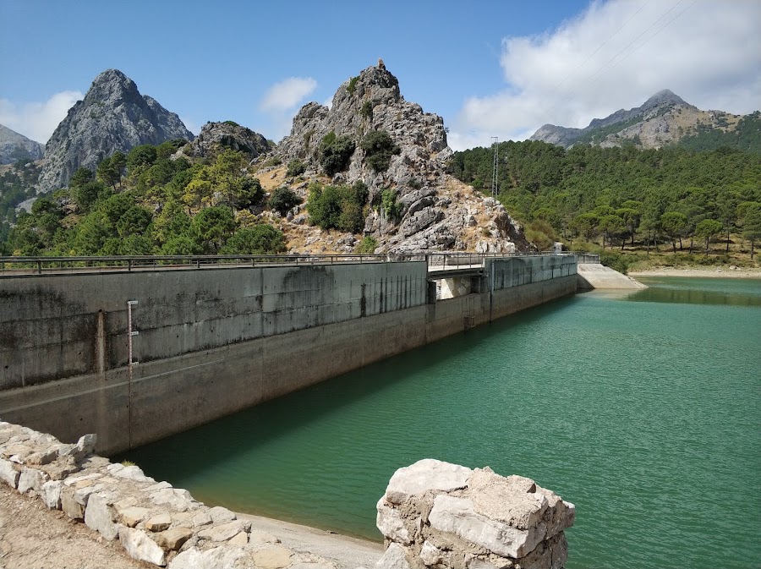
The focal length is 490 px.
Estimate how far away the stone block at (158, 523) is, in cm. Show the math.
Opposite edges: (145, 526), (171, 519)
True span ≈ 36.1 cm
Span in the image = √((171 - 145)² + (526 - 519)²) = 27 px
Distance = focal length · true span / span in the image = 490 · 36.1 / 27 = 655.1 cm
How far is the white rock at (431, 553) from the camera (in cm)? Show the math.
Opposite edges: (421, 547), (441, 561)
True span ≈ 30.4 cm
Span in the image = √((441 - 421)² + (561 - 547)²) = 24 px
Distance = focal length · true span / span in the image = 490 · 30.4 / 24 = 620.7 cm
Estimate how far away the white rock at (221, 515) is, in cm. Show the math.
Opposite edges: (209, 514), (235, 515)
True span ≈ 37.4 cm
Span in the image = √((235 - 209)² + (515 - 514)²) = 26 px
Distance = focal length · true span / span in the image = 490 · 37.4 / 26 = 704.8 cm
